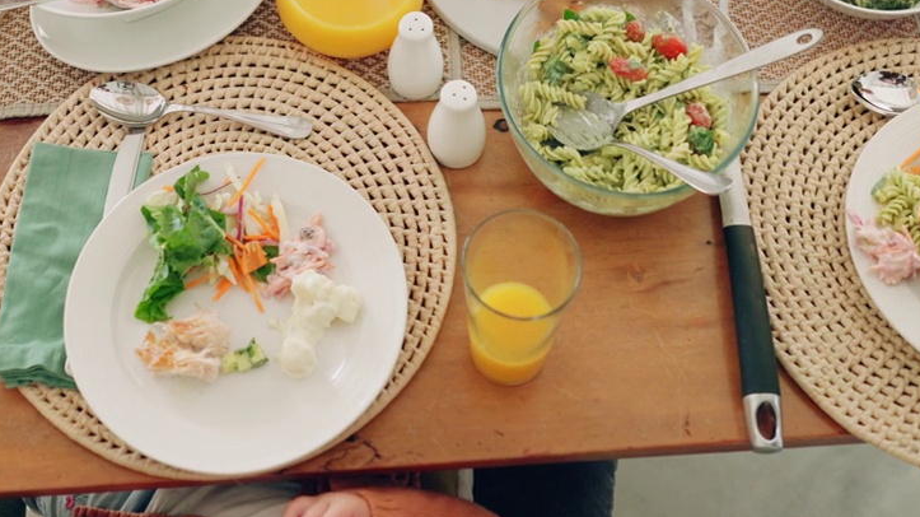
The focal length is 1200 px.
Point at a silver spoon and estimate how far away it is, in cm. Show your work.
Location: (612, 113)
Endpoints: (550, 134), (821, 32)
Size in pixels = sqrt((821 - 550)^2 + (134 - 32)^2) = 290 px
Physical size ≈ 22.3 cm
Distance = focal length * physical size / size in pixels = 1200 * 22.3 / 290 = 92.3 cm
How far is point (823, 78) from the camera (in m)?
1.010
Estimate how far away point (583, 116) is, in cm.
93.6
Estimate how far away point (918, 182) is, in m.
0.930
